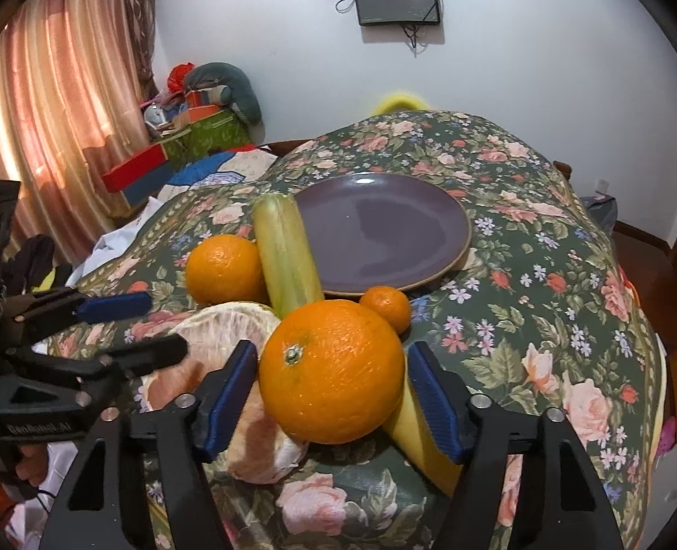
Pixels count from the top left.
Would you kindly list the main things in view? There are oranges, a peeled citrus fruit, a long pale green vegetable, a yellow item, a purple plate, a floral cloth, a curtain and a gripper.
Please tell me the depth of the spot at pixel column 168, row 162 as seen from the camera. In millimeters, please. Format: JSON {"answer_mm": 950}
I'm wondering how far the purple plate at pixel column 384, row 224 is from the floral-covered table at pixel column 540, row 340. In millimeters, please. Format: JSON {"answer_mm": 179}
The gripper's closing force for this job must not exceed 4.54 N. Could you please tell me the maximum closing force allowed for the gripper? 4.54 N
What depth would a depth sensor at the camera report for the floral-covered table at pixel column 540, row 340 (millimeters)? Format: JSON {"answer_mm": 151}
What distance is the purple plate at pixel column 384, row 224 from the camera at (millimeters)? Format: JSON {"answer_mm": 268}
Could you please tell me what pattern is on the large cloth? Flowers and leaves
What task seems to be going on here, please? Picking up an orange
